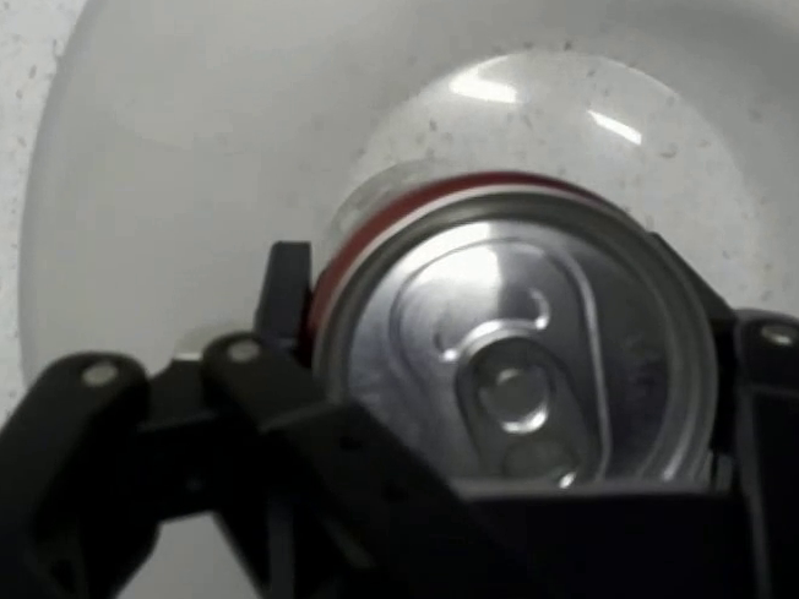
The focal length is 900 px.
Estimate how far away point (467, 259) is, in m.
0.14
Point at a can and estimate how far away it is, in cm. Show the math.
Position in the image: (512, 331)
Edges: (309, 312), (713, 344)
Span in the image = √((713 − 309)² + (344 − 312)²) = 405 px
True span ≈ 6.0 cm
Distance from the camera = focal length × true span / span in the image = 900 × 6.0 / 405 = 13.3 cm
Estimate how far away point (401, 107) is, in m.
0.23
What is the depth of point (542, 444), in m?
0.14
